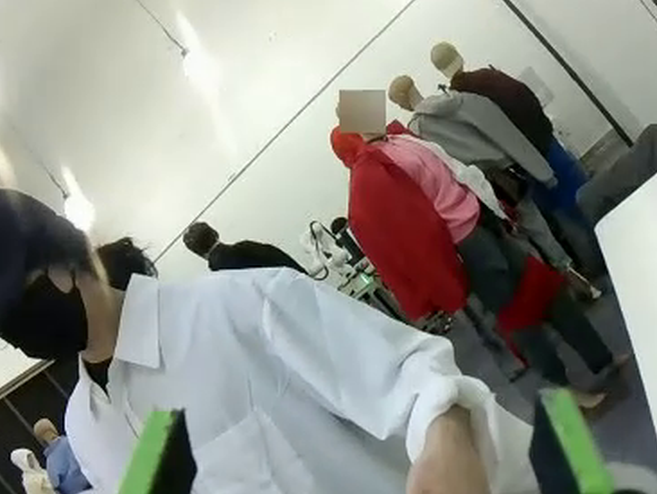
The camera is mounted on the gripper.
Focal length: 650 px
- the surface at (201, 79) distance from the surface at (131, 308): 4.6 metres
- true distance the surface at (437, 295) to the surface at (647, 189): 1.0 metres
- camera range to the surface at (413, 9): 4.7 metres
- the surface at (437, 295) depth (from camera): 2.4 metres
